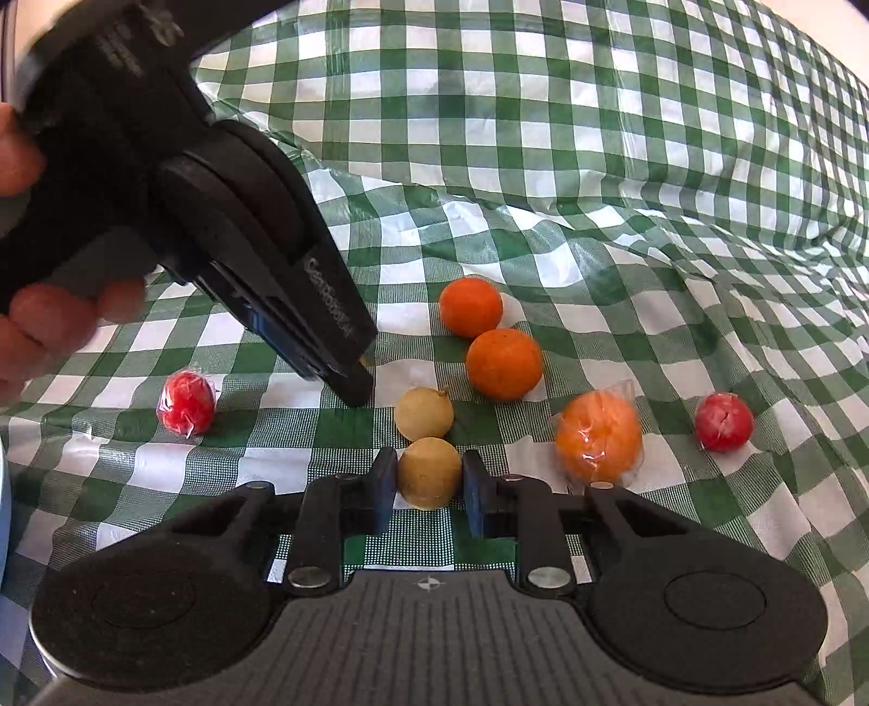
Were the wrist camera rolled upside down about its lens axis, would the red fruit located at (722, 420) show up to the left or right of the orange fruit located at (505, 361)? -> left
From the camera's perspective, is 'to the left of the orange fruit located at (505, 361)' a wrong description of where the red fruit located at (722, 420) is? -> yes
